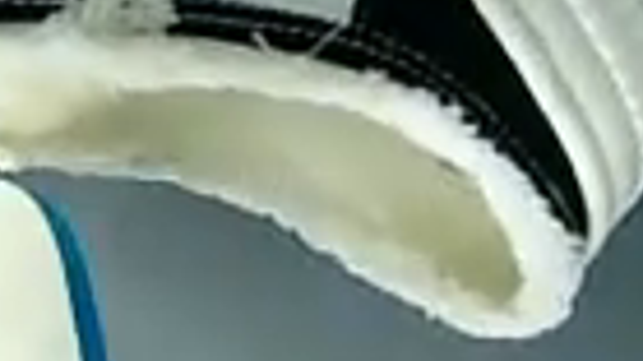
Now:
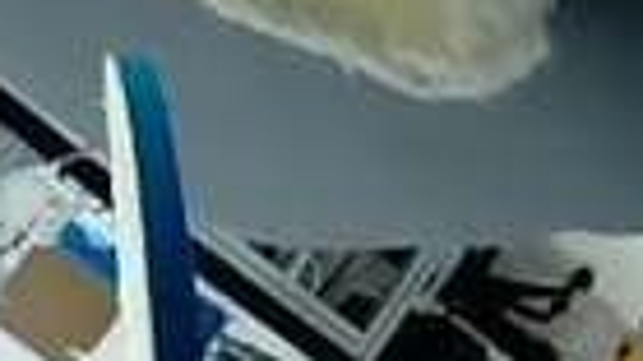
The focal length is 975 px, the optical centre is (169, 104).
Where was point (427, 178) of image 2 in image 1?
out of view
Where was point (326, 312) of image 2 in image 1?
out of view
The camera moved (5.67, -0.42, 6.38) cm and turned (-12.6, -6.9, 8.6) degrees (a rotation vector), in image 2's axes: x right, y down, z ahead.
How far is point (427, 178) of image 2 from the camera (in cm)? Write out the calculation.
Same point in image 1: out of view, so can't triangulate
Depth by eye ~ 30.2 cm
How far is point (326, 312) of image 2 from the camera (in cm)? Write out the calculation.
Same point in image 1: out of view, so can't triangulate
Depth by eye ~ 140.5 cm
